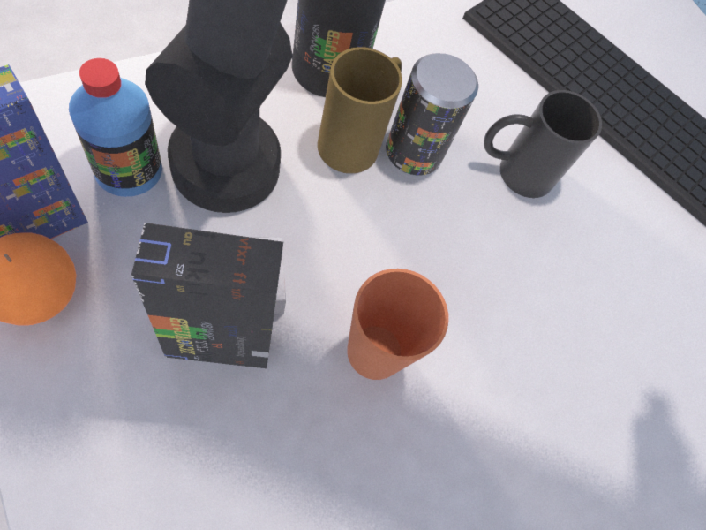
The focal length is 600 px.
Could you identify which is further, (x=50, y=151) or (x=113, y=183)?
(x=113, y=183)

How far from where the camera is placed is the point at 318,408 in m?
0.535

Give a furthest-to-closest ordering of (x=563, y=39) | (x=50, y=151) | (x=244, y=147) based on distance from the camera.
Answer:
(x=563, y=39)
(x=244, y=147)
(x=50, y=151)

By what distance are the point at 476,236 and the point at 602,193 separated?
17.3 centimetres

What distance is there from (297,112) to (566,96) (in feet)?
0.937

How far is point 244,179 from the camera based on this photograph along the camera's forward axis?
581mm

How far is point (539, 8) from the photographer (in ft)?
2.571

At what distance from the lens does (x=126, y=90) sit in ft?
1.654

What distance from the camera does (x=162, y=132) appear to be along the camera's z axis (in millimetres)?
629

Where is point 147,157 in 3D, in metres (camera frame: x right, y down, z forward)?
(-0.191, -0.100, 0.558)

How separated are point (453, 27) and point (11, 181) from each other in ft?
1.803

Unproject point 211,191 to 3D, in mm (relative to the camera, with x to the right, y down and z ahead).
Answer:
(-135, -70, 570)

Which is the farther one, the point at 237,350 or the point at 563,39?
the point at 563,39

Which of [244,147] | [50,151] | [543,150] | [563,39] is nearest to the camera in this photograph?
[50,151]

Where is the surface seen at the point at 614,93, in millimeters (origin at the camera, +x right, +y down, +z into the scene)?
(324, -212, 740)

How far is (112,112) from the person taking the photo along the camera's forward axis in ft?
1.634

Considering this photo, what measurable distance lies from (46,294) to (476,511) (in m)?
0.404

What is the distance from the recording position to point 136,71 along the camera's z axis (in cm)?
65.7

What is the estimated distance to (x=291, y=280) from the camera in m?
0.583

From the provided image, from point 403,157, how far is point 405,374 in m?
0.228

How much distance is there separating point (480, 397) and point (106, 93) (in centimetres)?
42.2

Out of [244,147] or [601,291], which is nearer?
[244,147]

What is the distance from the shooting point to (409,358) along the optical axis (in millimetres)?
456
